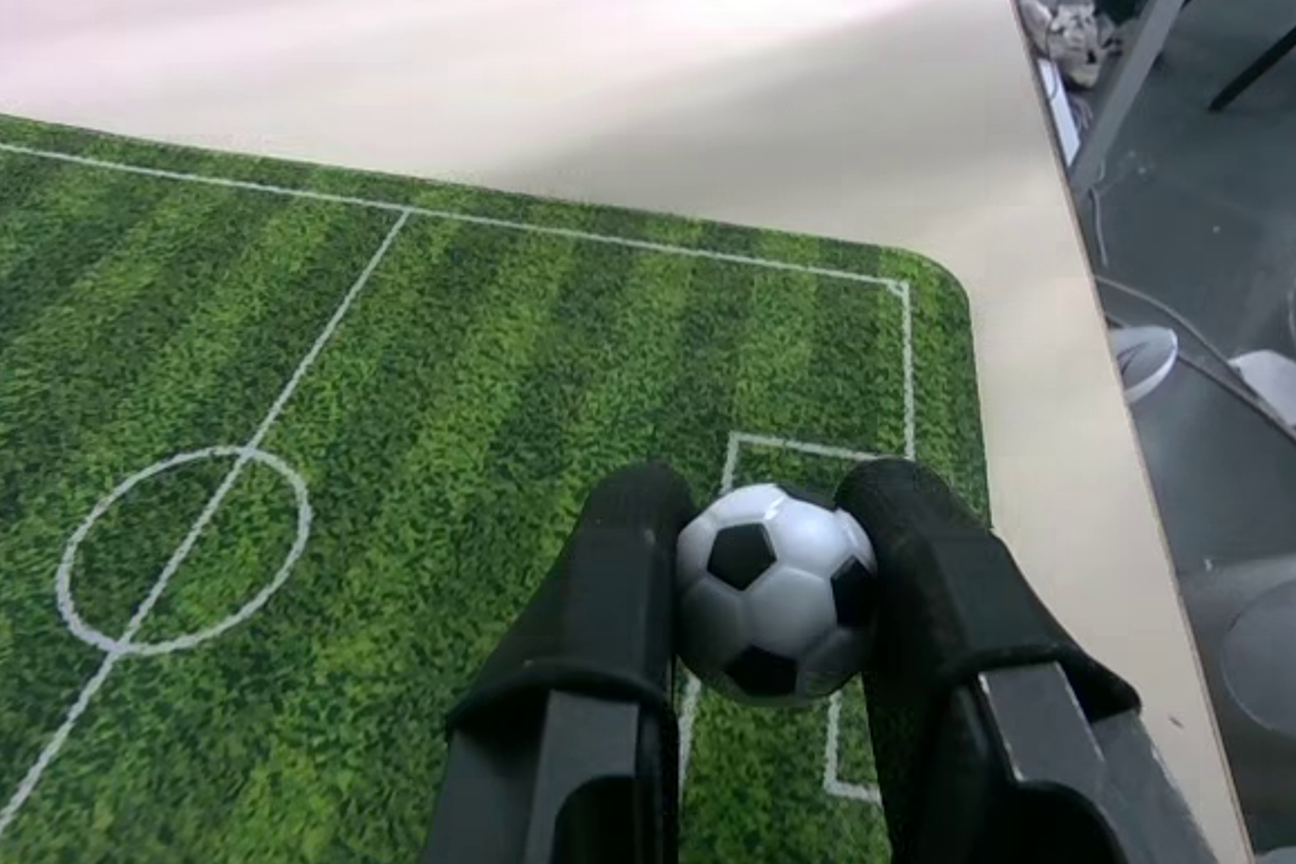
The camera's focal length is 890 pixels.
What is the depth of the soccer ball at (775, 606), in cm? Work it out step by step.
Actual size: about 2.1 cm
Endpoints: (775, 486), (775, 703)
Size in pixels = 703 - 486 = 217 px
Distance from the camera = focal length * actual size / size in pixels = 890 * 2.1 / 217 = 8.6 cm
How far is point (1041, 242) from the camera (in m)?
0.197
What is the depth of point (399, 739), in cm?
11.4
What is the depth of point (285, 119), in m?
0.224
